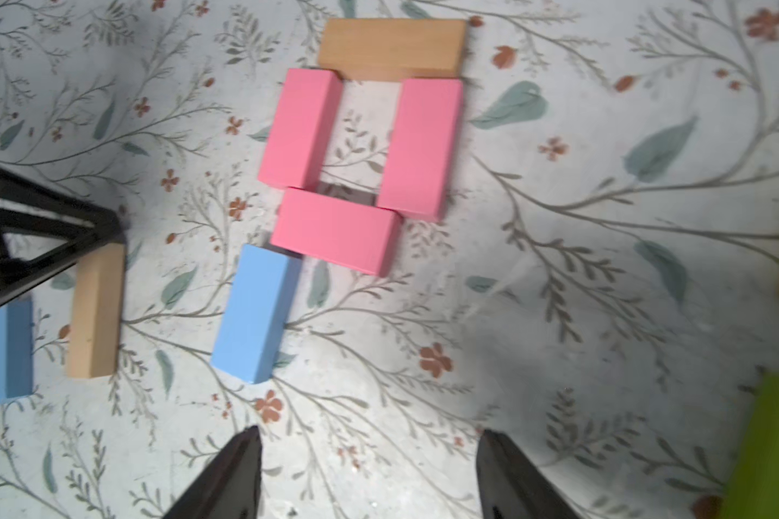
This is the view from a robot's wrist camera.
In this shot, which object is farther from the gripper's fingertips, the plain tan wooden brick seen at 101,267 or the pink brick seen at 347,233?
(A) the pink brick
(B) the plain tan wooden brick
B
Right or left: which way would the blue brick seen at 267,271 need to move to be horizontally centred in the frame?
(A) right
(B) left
A
